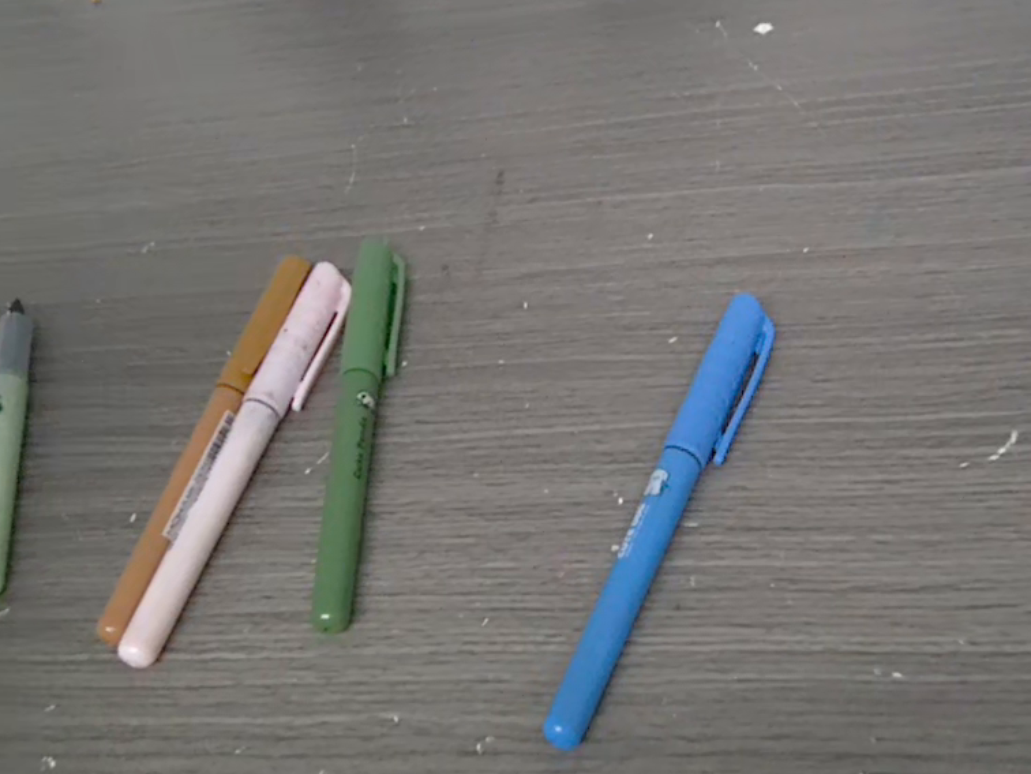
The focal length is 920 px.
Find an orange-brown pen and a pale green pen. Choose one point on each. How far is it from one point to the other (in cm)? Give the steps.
Orange-brown pen: at (295, 269), depth ≈ 32.6 cm
Pale green pen: at (4, 400), depth ≈ 31.2 cm
Gap across the image ≈ 10.3 cm
Depth gap = 32.6 − 31.2 = 1.4 cm
Distance = √(gap across the image² + depth gap²) = √(10.3² + 1.4²) = 10.4 cm
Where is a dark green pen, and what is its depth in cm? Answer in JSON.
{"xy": [367, 361], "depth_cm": 29.6}
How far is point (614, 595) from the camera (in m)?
0.24
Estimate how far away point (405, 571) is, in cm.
26.0
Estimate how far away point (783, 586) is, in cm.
24.0
